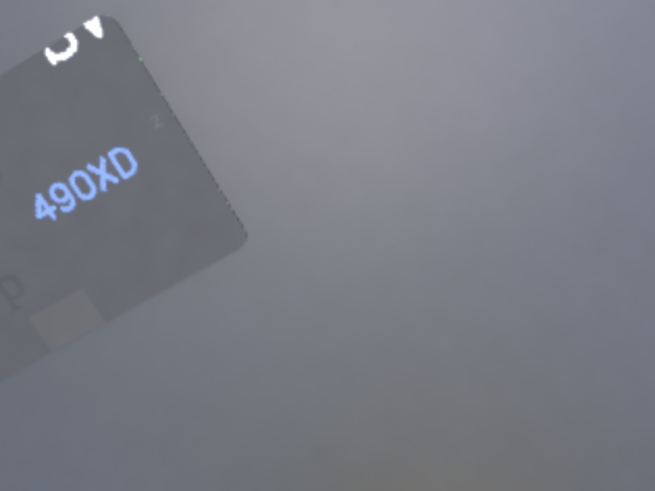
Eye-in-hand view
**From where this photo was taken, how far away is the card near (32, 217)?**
About 19.1cm.

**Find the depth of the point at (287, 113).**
About 18.3cm.

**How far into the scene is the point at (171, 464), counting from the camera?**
About 20.5cm.

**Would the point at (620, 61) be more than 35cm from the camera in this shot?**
No.

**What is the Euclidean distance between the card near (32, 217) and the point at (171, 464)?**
About 6.4cm.

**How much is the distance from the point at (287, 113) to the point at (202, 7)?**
About 2.6cm.

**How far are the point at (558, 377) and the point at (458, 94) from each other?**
About 6.8cm.

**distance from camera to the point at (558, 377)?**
About 19.3cm.

